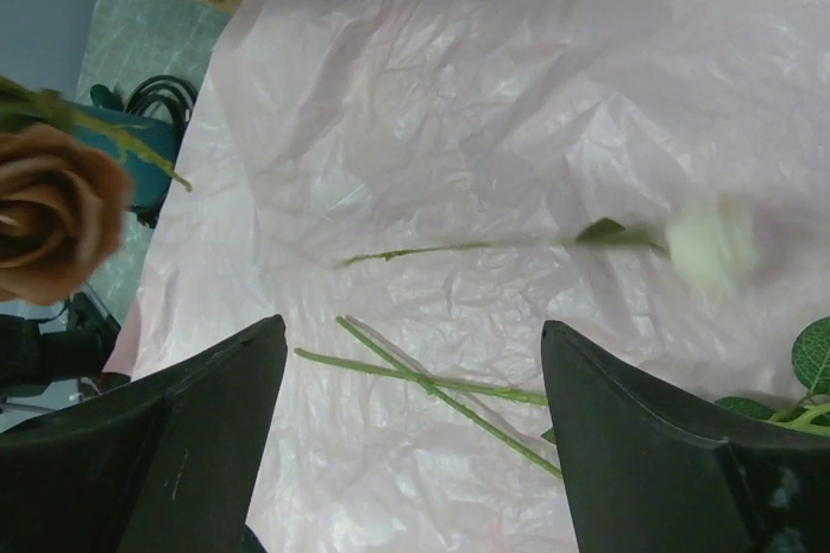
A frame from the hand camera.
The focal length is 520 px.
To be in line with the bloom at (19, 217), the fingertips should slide 97 millimeters to the left.
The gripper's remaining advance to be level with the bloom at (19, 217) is 9 millimeters.
